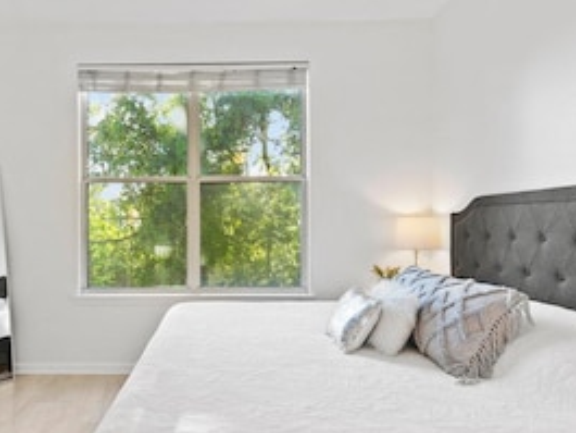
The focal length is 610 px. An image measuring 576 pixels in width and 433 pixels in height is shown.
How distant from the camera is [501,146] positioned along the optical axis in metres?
3.24

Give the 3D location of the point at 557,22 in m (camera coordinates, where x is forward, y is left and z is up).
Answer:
(2.73, -1.09, 0.80)

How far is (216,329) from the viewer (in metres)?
2.63

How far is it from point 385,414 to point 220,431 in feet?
1.43

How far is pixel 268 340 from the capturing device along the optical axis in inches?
96.0

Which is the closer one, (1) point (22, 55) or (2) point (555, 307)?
(2) point (555, 307)

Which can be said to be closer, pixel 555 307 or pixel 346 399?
pixel 346 399

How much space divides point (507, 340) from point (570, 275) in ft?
2.09

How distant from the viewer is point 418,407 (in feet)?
5.35

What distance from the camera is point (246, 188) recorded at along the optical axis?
173 inches

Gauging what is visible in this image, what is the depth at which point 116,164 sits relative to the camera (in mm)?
4273

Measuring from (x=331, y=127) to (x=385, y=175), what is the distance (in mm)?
498

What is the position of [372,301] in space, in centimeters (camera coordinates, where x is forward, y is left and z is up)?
(237, -31, -33)

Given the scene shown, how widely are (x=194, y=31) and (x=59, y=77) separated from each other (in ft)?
3.24

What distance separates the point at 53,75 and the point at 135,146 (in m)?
0.75

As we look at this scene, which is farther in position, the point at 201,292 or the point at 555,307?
the point at 201,292

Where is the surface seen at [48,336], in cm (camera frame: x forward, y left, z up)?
(404, 169, -84)

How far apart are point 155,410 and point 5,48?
11.2 feet

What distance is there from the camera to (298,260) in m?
4.38

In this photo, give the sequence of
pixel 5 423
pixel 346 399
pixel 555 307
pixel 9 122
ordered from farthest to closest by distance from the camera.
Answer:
pixel 9 122
pixel 5 423
pixel 555 307
pixel 346 399

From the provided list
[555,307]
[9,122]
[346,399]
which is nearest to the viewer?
[346,399]

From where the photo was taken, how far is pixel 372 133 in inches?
170

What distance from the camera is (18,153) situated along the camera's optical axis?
4036mm
